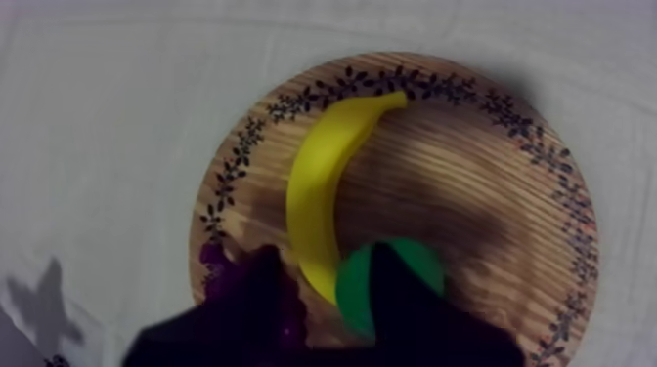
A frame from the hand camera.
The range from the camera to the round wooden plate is 24.3 centimeters.
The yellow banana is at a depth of 23.7 centimeters.
